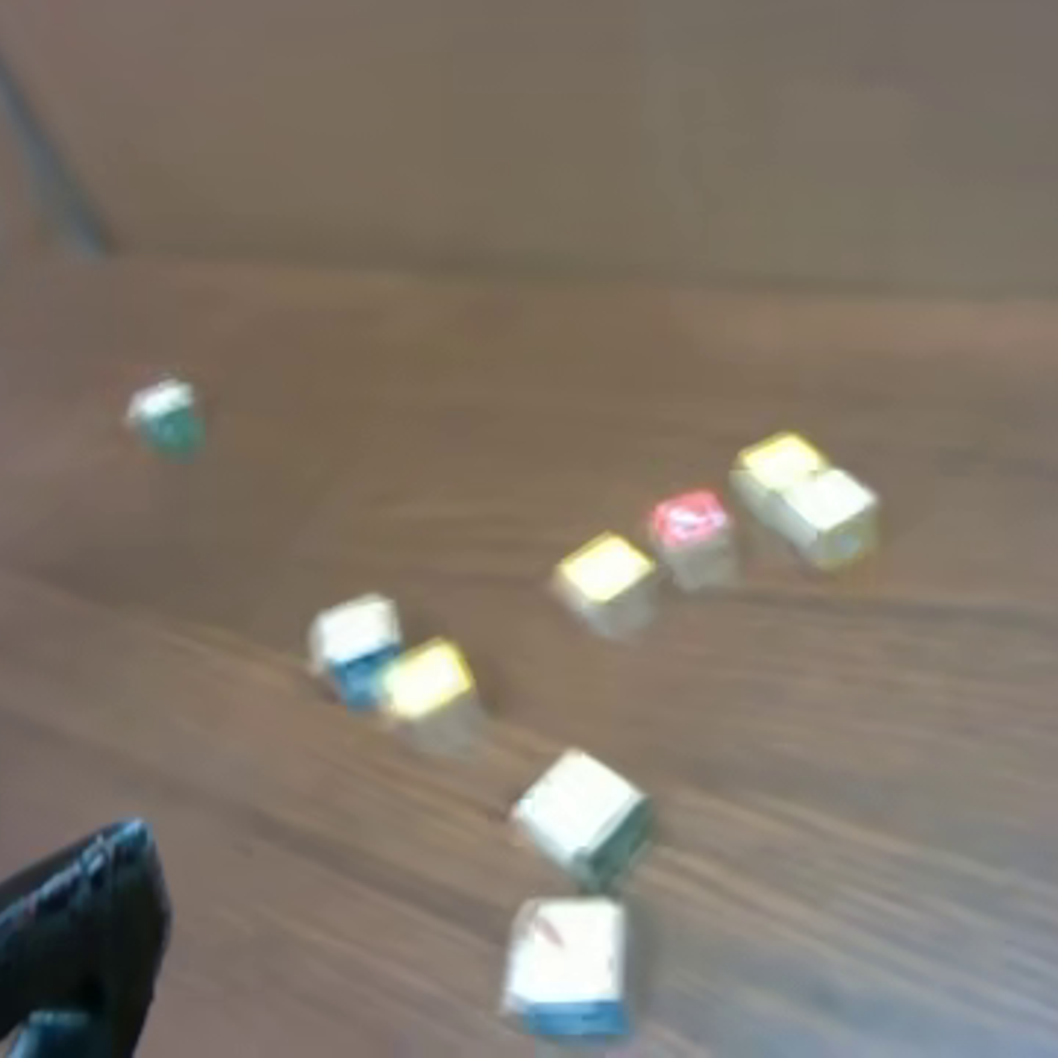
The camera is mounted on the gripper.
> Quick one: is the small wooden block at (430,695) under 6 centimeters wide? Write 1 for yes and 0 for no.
1
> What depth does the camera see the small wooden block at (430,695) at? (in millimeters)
384
